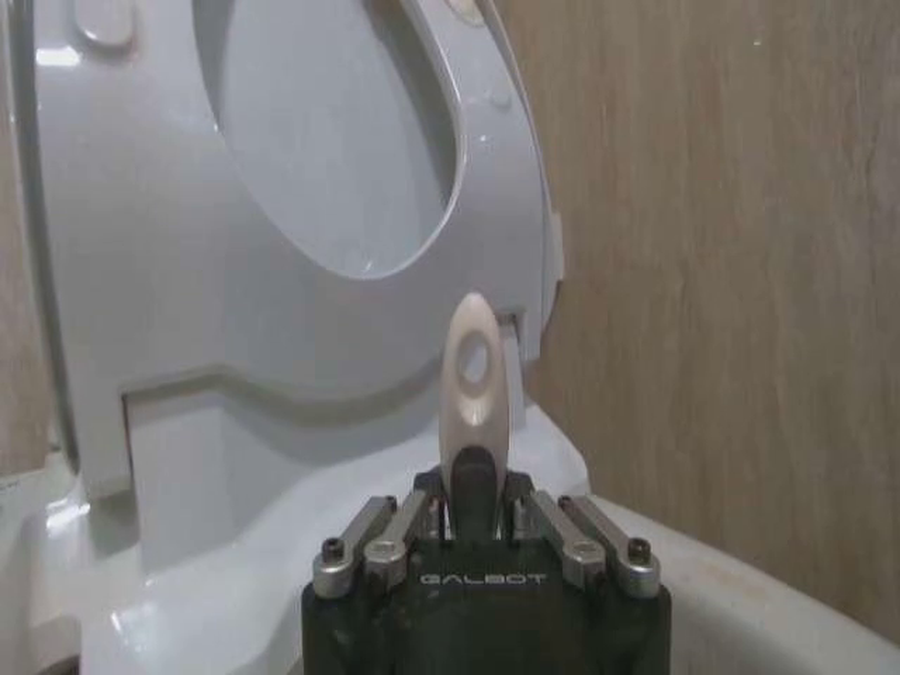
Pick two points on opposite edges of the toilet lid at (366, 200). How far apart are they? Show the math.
Real size: about 35.8 cm
Endpoints: (46, 245), (542, 176)
Apparent size = sqrt((542 - 46)^2 + (245 - 176)^2) = 501 px
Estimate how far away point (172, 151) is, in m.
0.26
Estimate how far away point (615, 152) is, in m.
0.70
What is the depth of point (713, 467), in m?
0.61
